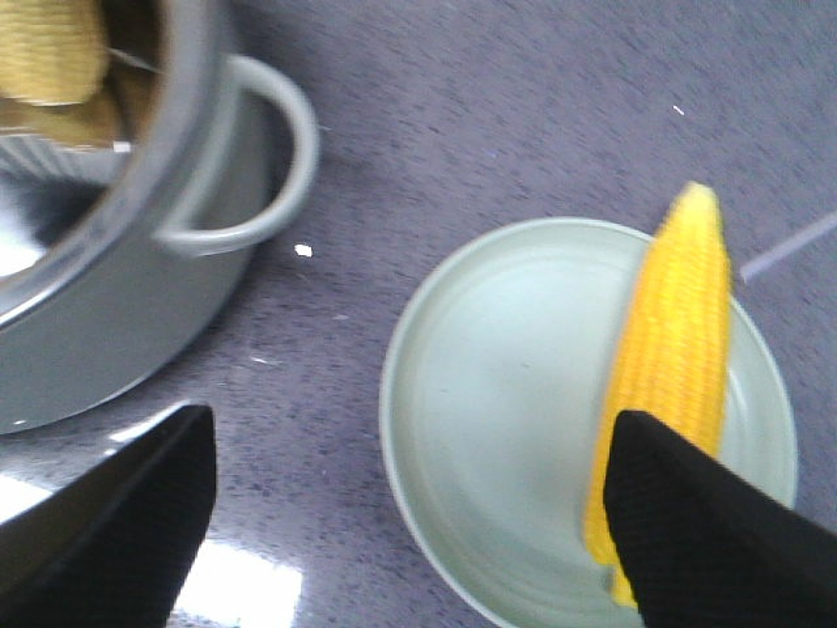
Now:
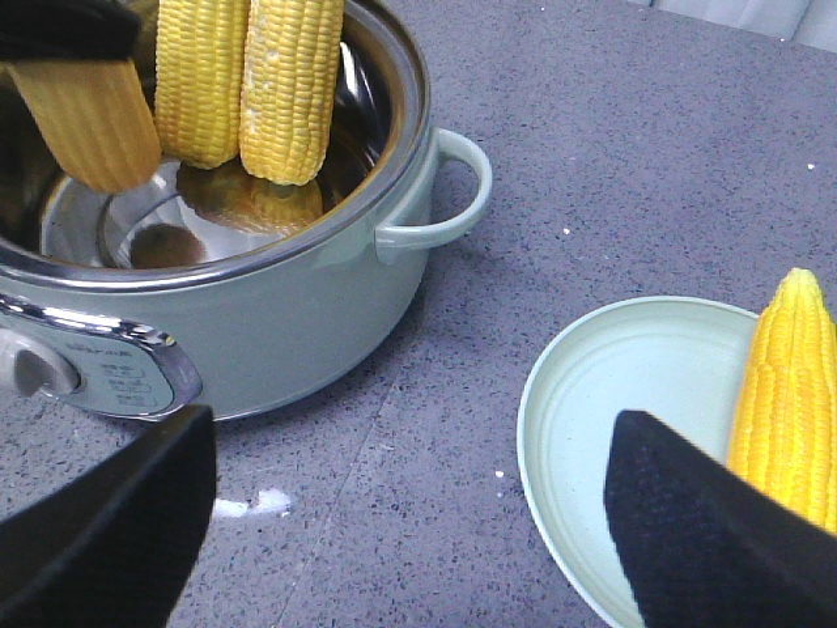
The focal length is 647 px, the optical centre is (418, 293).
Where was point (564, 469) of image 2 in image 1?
[436, 427]
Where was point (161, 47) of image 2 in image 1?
out of view
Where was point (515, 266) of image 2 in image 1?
[384, 172]
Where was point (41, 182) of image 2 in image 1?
out of view
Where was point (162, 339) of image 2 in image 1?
out of view
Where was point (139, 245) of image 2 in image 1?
out of view
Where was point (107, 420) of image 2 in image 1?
out of view
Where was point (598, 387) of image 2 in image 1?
[474, 329]
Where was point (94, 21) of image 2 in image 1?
moved
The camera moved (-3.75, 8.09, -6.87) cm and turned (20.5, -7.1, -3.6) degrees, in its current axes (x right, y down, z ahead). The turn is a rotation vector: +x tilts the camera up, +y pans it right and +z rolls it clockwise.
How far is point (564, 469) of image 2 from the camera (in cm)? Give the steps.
Match in image 1: (436, 427)
Lens distortion: small
With the camera's turn undone = (436, 427) rotated by (-20.5, 7.1, 3.6) degrees = (509, 708)
Disparity in y = 708 - 469 = 239 px
Pixels from centre = 708 - 293 = 415 px
Depth = (focal length * move down - pixels from centre * move ahead) / disparity = (647 * 8.09 - 415 * (-6.87)) / 239 = (5234.23 - (-2851.05)) / 239 = 8085.28 / 239 = 33.8 cm
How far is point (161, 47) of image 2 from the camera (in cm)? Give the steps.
Match in image 1: out of view, so can't triangulate
Estimated depth: about 34.5 cm
